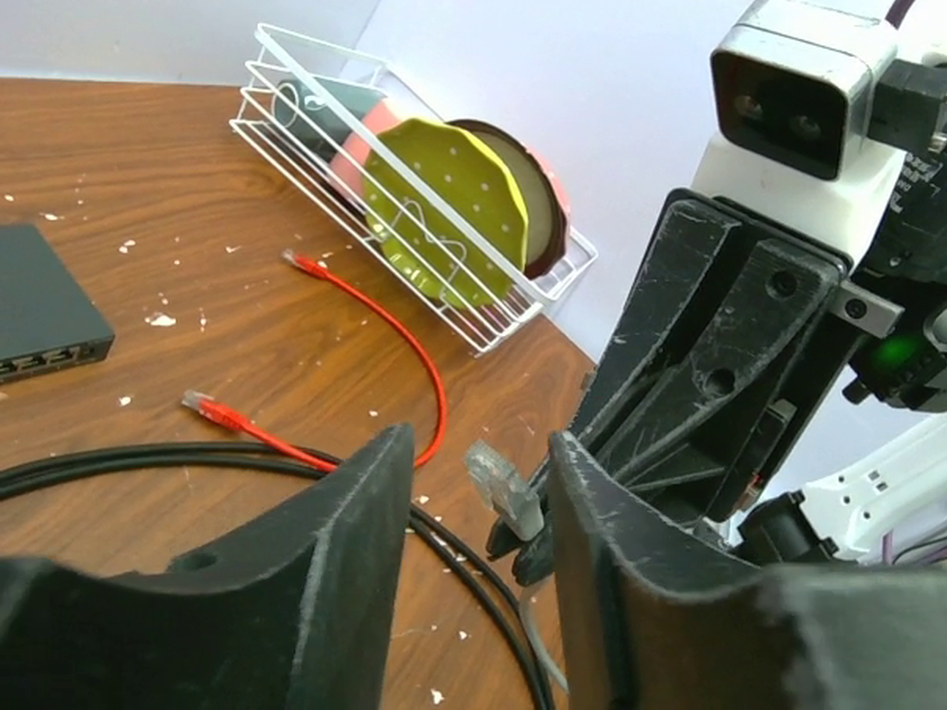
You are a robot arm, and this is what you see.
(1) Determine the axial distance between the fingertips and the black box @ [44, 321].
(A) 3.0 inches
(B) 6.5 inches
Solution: (B) 6.5 inches
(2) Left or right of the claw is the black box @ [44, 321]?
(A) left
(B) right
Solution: (A) left
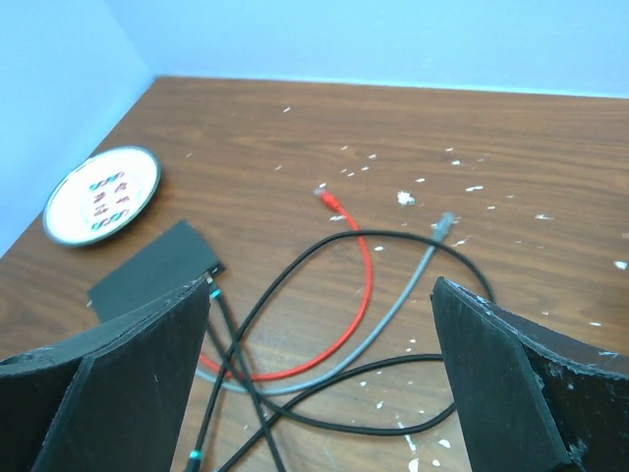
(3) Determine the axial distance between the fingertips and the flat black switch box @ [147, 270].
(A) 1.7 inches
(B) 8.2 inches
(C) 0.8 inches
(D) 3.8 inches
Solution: (B) 8.2 inches
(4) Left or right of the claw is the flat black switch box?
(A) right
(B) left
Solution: (B) left
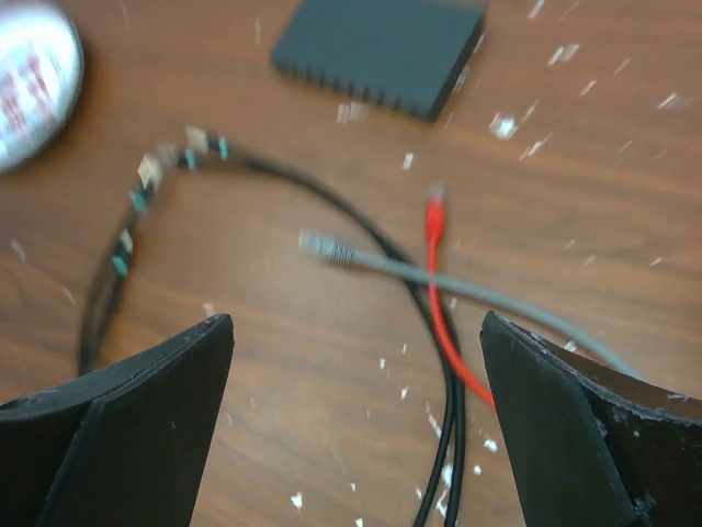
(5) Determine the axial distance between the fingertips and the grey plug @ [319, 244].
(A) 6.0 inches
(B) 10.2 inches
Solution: (A) 6.0 inches
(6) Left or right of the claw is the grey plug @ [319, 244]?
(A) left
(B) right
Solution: (A) left
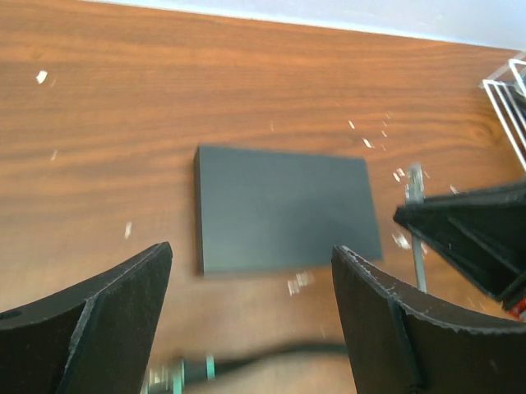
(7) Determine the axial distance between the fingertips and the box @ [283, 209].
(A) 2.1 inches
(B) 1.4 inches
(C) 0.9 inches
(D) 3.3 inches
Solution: (D) 3.3 inches
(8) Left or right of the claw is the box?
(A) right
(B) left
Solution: (A) right
